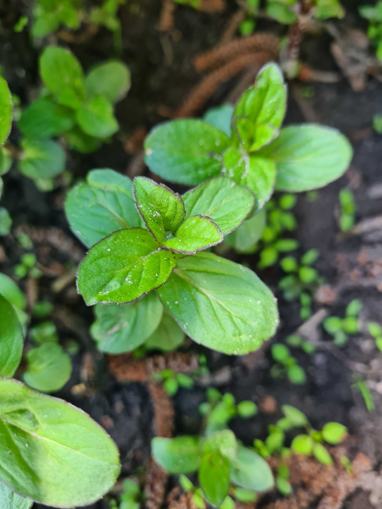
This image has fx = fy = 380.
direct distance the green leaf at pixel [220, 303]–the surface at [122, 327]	3.5 cm
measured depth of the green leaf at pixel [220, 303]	10.0 cm
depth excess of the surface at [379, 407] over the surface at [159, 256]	5.2 cm
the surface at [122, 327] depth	11.8 cm
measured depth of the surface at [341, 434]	15.0 cm
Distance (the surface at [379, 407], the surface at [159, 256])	11.4 cm
